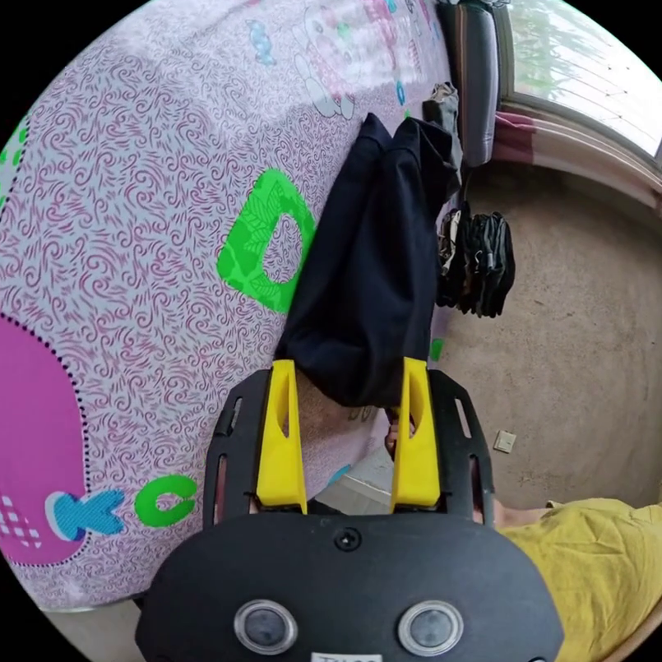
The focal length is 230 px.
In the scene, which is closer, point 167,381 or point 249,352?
point 167,381

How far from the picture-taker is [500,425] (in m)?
0.899

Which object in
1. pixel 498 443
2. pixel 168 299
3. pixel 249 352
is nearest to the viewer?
pixel 168 299

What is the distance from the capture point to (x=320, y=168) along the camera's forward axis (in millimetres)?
167

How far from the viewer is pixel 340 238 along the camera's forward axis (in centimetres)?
17.7

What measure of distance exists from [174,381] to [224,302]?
5.1 centimetres

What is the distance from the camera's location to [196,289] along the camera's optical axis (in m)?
0.109

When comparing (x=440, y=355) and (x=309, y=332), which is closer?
(x=309, y=332)

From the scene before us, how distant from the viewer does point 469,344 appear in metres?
1.083

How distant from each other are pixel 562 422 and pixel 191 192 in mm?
1513

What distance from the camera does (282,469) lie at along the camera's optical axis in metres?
0.066

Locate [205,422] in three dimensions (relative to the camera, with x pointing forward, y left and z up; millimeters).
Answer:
(123, 78, -52)

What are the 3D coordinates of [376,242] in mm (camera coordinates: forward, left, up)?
(169, -33, 68)

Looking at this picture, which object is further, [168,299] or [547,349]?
[547,349]

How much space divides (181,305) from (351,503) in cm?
138.7

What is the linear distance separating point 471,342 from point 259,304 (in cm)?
122.0

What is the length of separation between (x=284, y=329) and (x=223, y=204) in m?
0.097

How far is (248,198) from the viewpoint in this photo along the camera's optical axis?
12.2 cm

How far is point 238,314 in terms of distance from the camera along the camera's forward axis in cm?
13.6

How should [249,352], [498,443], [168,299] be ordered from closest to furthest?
[168,299], [249,352], [498,443]

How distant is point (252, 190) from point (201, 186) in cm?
3.4

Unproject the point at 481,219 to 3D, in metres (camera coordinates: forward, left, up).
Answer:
(0.739, -0.572, 0.460)

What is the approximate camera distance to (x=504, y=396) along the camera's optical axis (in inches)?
36.61
